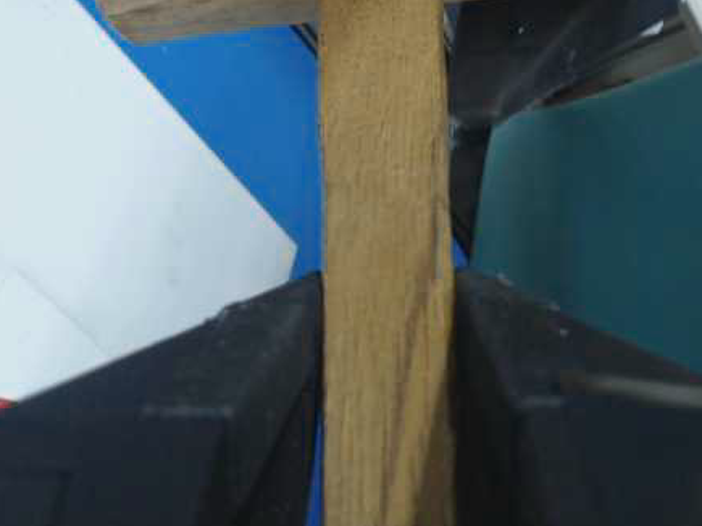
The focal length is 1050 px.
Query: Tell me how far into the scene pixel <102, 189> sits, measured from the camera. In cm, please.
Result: about 42.9 cm
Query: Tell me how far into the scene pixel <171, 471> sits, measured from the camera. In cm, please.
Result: about 7.1 cm
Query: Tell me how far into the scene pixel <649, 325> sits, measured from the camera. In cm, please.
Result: about 51.2 cm
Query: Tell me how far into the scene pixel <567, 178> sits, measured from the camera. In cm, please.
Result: about 64.0 cm
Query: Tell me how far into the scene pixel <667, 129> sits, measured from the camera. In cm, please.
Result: about 60.8 cm
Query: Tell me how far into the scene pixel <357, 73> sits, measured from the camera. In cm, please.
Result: about 14.0 cm
